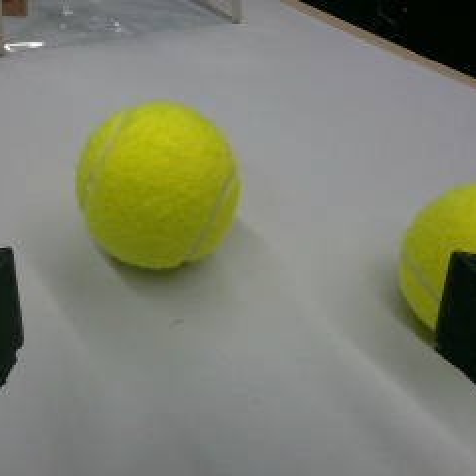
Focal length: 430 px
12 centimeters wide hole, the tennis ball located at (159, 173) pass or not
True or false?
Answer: true
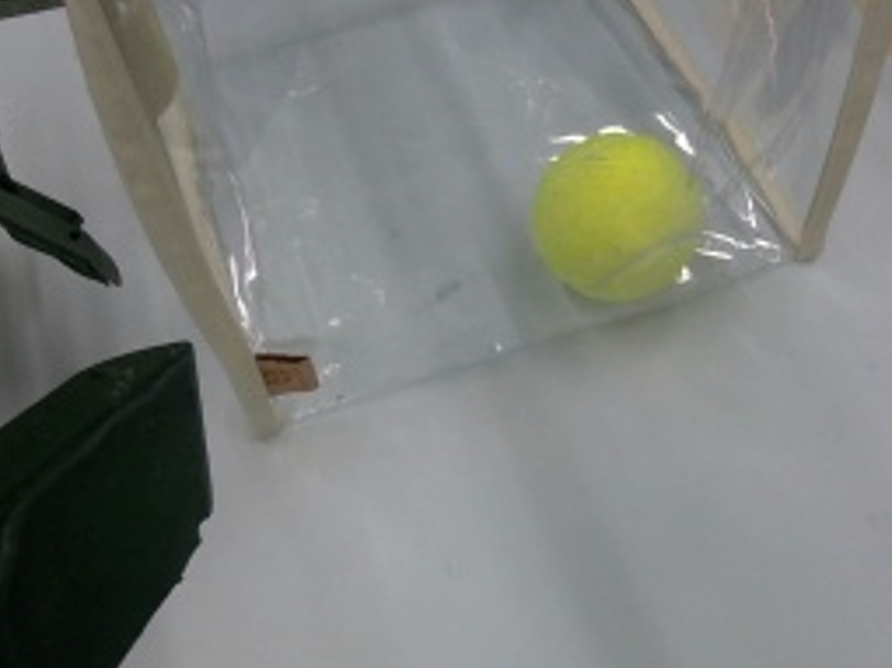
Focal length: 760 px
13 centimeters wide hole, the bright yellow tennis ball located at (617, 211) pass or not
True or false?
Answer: true
